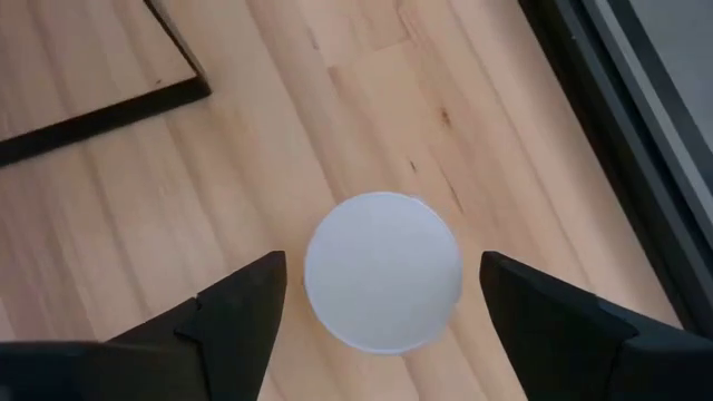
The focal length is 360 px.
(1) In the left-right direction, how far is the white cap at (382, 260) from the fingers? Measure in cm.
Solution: left: 0.2 cm
